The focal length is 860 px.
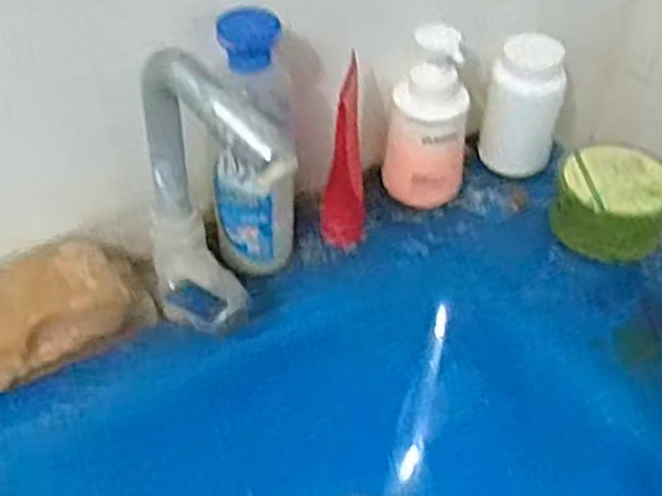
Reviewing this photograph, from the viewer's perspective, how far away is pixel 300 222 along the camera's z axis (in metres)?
0.724

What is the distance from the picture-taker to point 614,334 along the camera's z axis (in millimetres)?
668

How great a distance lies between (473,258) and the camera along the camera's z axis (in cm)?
72.1

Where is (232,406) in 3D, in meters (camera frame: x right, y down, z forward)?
(-0.078, 0.126, 0.687)

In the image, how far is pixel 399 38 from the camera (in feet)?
2.471

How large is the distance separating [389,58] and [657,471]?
40.1 cm

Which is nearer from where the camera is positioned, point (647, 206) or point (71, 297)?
point (71, 297)

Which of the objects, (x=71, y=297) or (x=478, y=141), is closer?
(x=71, y=297)

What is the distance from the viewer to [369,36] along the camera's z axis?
0.755 metres

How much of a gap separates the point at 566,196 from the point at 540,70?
4.26 inches

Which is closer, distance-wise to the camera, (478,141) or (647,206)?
(647,206)

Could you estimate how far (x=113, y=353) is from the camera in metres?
0.653

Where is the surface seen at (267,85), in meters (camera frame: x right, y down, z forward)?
(-0.044, -0.112, 0.596)

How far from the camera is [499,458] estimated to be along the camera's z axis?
66.4cm

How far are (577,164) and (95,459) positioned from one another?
1.470 feet

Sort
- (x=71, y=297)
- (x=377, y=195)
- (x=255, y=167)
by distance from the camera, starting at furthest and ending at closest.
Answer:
(x=377, y=195) → (x=71, y=297) → (x=255, y=167)

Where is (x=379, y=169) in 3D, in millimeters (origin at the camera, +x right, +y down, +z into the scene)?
(42, -68, 750)

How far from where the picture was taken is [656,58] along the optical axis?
813 millimetres

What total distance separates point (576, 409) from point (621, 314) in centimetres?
8.5

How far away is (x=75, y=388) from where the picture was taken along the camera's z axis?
0.634 meters

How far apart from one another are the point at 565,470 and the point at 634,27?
43.0 cm

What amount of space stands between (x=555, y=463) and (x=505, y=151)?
0.273 meters

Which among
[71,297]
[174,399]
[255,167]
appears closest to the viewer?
[255,167]
